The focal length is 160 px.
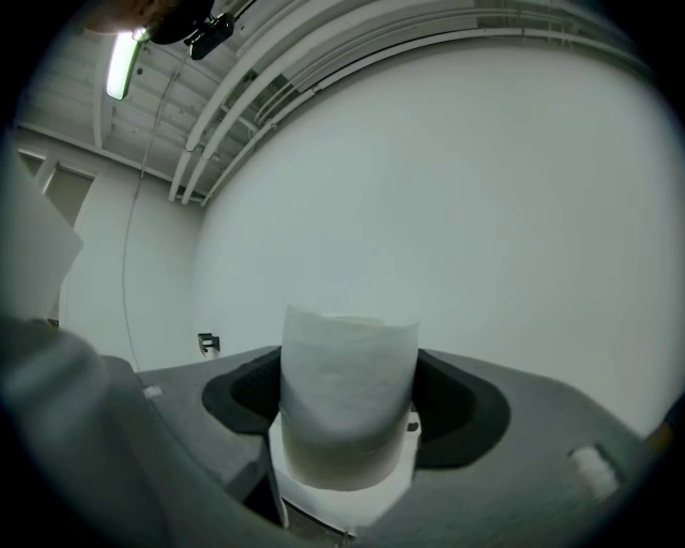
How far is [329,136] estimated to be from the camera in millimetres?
599

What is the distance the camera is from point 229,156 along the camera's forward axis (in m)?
1.446

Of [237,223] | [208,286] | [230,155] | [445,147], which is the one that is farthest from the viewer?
[230,155]

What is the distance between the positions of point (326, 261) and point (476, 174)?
46.4 cm

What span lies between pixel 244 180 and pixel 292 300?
3.688ft

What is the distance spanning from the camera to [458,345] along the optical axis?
27.4 cm

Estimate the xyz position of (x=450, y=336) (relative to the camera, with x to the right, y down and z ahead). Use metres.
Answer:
(0.219, 0.137, 0.286)

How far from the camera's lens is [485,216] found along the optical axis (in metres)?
0.279

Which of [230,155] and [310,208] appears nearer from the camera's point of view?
[310,208]

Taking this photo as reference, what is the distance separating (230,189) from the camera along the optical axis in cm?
120.0

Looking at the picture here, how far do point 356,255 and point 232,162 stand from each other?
62.12 inches

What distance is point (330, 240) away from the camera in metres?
0.484

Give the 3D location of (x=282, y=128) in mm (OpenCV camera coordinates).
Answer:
(-454, -1039, 920)

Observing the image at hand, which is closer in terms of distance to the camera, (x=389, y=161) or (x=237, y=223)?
(x=389, y=161)

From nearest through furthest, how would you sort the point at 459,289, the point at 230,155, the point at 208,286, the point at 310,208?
the point at 459,289 < the point at 310,208 < the point at 208,286 < the point at 230,155

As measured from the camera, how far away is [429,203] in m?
0.349

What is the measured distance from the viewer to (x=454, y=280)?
0.300 meters

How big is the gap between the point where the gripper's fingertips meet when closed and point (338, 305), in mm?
327

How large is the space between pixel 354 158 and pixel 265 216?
488 mm

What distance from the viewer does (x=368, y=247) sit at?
1.359 feet

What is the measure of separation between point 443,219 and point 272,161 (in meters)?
1.015

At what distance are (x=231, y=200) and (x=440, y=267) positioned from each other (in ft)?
4.833

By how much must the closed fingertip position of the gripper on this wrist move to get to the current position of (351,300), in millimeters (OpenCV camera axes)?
(27, 25, 307)

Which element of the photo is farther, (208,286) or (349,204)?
(208,286)

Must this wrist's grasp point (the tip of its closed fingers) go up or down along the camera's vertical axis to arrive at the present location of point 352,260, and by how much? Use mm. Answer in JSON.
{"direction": "up", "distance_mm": 79}

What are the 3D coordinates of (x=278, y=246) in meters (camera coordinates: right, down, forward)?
(-0.259, -0.094, 0.614)

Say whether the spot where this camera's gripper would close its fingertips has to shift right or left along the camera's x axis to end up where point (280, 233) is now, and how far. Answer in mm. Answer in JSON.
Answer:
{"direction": "left", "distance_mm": 248}
